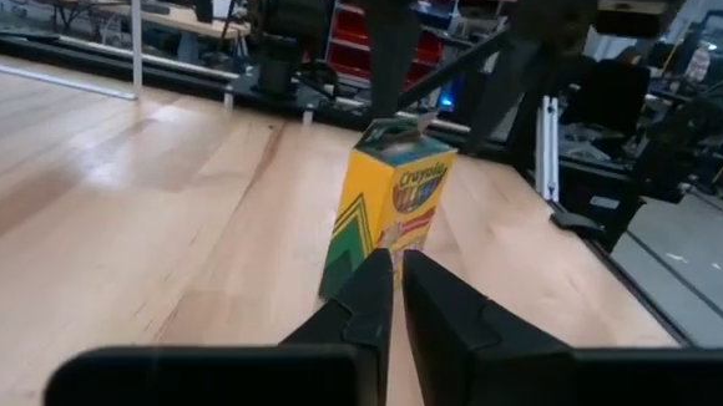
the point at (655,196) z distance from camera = 623 millimetres
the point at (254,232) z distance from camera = 290 millimetres
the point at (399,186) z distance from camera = 198 millimetres
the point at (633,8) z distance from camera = 185 millimetres
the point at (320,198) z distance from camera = 362 millimetres
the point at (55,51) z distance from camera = 521 millimetres
